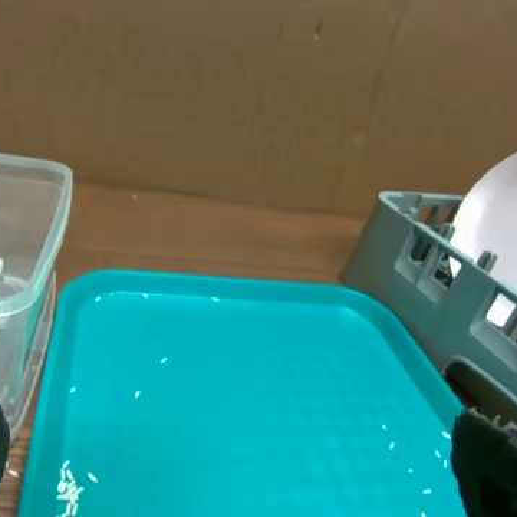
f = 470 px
fingers to the teal tray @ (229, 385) forward along the gripper's pointing direction: 19cm
